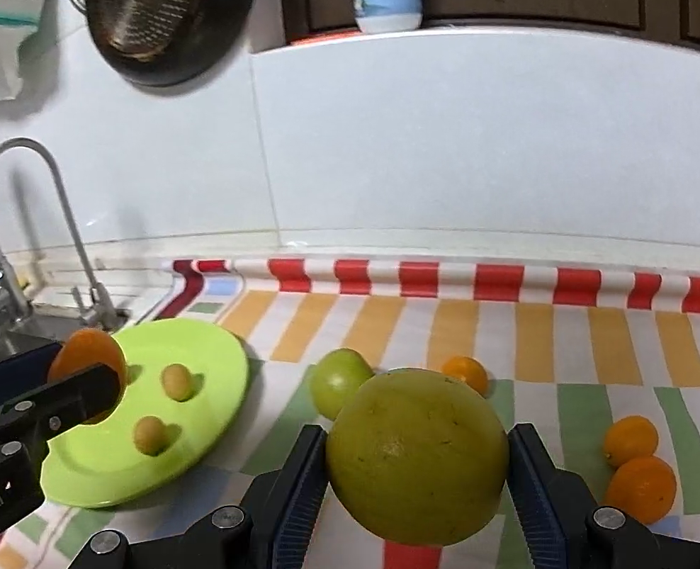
Checking the surface at (487, 29) against the surface at (259, 215), the one with less depth is the surface at (487, 29).
Checking the surface at (264, 17) against the surface at (646, 110), the one with less depth is the surface at (646, 110).
Checking the surface at (574, 253) against the surface at (351, 253), the one with less depth is the surface at (574, 253).
Along the camera's viewing axis, the surface at (110, 7) is 13.1 inches out.
Measured in 3D, the distance from the surface at (351, 253) to the surface at (264, 17) is 10.3 inches.
